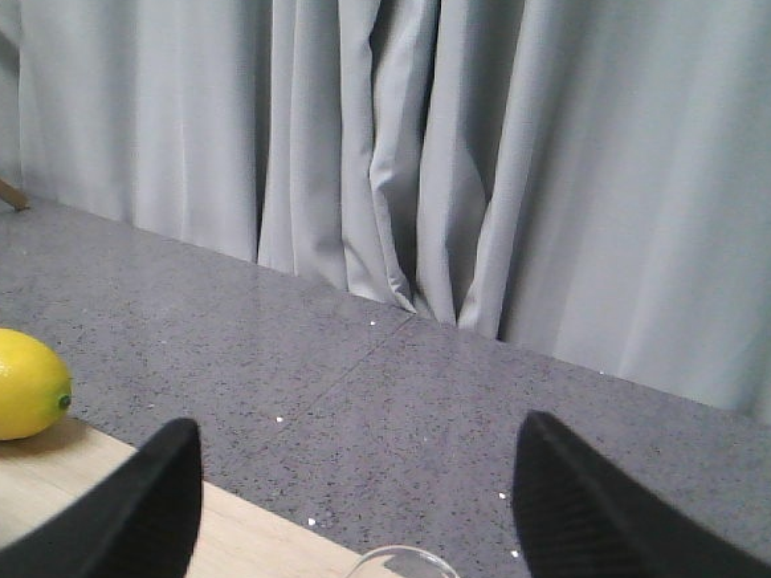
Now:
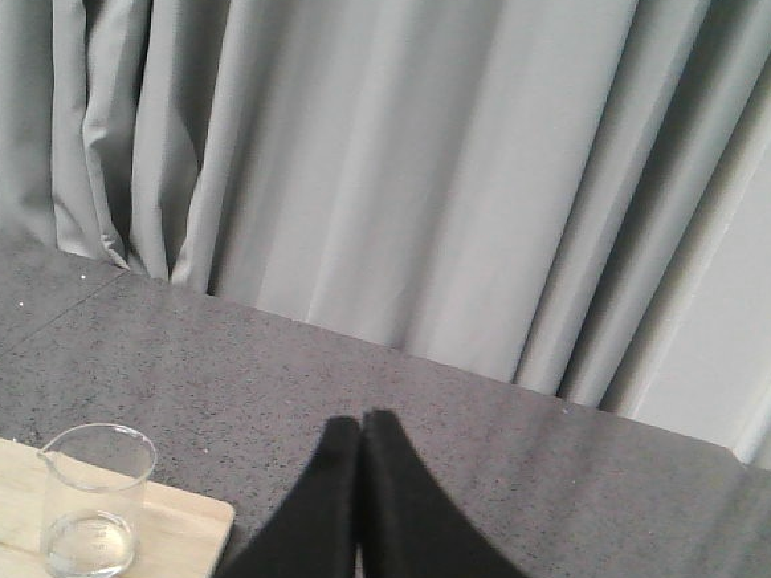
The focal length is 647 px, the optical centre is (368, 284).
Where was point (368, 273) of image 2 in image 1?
[703, 318]
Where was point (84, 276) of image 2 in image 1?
[373, 322]
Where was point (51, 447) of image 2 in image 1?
[349, 575]
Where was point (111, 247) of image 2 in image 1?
[398, 290]
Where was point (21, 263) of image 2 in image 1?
[316, 310]
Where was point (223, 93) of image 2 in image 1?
[515, 116]
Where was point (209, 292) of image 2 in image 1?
[500, 337]
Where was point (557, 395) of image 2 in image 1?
out of view
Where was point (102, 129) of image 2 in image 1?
[389, 170]
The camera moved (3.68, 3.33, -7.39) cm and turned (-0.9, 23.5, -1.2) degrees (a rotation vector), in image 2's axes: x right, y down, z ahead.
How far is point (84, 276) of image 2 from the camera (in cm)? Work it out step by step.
In image 1: (373, 322)
Lens distortion: small
Without the rotation = (373, 322) rotated by (0.9, -23.5, 1.2) degrees = (92, 312)
Disparity in y = 312 - 276 = 36 px
Pixels from centre = 312 - 284 = 28 px
Depth = (focal length * move down - pixels from centre * move ahead) / disparity = (647 * 3.33 - 28 * (-7.39)) / 36 = (2154.51 - (-206.92)) / 36 = 2361.43 / 36 = 65.6 cm
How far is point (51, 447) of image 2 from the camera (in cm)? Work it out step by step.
In image 1: (349, 575)
Lens distortion: small
Without the rotation = (349, 575) rotated by (0.9, -23.5, 1.2) degrees = (58, 589)
Disparity in y = 589 - 447 = 142 px
Pixels from centre = 589 - 284 = 305 px
Depth = (focal length * move down - pixels from centre * move ahead) / disparity = (647 * 3.33 - 305 * (-7.39)) / 142 = (2154.51 - (-2253.95)) / 142 = 4408.46 / 142 = 31.0 cm
